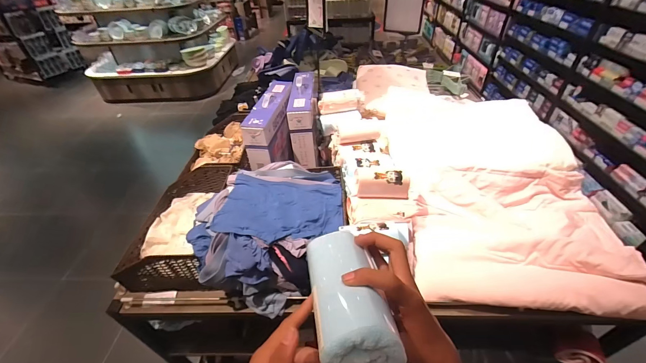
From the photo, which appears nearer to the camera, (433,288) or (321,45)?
(433,288)

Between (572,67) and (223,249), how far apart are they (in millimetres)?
2776

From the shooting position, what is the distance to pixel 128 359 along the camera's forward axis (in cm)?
151.0

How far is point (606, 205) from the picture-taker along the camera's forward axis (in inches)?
73.68

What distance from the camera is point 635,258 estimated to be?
76.9cm

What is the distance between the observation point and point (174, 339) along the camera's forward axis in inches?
42.82

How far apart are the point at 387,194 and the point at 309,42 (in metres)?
1.850

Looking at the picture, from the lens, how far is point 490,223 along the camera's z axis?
35.69 inches

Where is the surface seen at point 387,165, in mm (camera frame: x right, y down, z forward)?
(226, -54, 985)

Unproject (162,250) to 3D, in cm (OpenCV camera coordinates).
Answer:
(-55.0, 23.7, 97.1)

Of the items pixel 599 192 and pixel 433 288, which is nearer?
pixel 433 288

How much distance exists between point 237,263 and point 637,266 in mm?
1028

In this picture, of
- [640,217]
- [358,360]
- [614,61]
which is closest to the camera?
[358,360]

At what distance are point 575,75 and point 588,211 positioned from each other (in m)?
1.804

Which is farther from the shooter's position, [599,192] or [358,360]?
[599,192]

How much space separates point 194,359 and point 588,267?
147.5 centimetres

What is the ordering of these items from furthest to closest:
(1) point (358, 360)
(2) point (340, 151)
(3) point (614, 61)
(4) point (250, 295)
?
(3) point (614, 61)
(2) point (340, 151)
(4) point (250, 295)
(1) point (358, 360)

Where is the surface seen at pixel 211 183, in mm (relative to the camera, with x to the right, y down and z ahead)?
(-431, 6, 1093)

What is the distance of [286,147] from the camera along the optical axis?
3.931 feet

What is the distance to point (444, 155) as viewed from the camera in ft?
3.655

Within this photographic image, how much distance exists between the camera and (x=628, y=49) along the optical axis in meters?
1.776

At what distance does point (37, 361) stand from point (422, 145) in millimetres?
2298

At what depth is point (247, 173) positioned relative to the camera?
975 millimetres
